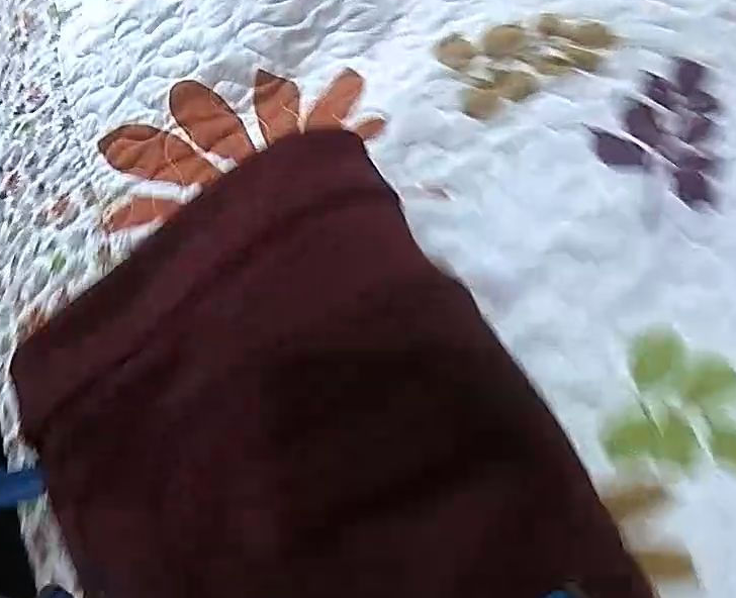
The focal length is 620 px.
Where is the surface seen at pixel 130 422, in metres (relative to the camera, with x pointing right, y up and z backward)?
(-0.110, -0.055, -0.271)

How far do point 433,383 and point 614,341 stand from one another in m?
0.081

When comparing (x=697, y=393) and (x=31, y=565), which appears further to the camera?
(x=31, y=565)

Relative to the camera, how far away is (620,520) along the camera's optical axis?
22.0 cm

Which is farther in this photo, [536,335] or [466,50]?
[466,50]

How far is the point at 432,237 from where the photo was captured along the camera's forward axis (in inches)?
10.74

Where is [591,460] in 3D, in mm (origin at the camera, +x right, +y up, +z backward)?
(91, -61, -232)

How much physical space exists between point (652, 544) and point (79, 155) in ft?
1.167

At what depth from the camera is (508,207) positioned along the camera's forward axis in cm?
27.3

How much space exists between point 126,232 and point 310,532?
0.182 meters

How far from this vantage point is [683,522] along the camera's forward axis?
0.706 feet

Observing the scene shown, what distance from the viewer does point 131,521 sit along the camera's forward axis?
26.0 cm

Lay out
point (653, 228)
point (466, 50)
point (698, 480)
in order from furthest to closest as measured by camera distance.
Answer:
point (466, 50), point (653, 228), point (698, 480)

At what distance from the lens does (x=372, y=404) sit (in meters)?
0.241

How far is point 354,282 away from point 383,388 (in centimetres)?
4.8

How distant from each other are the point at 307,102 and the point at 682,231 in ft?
0.634

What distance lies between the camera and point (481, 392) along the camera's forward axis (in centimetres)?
23.5

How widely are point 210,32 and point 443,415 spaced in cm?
26.1

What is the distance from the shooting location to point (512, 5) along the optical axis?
0.314 meters

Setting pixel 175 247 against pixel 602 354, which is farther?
pixel 175 247

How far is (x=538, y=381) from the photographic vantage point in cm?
24.4

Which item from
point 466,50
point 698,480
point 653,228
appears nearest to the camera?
point 698,480

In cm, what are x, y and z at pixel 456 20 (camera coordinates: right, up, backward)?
(5.0, 15.5, -31.6)
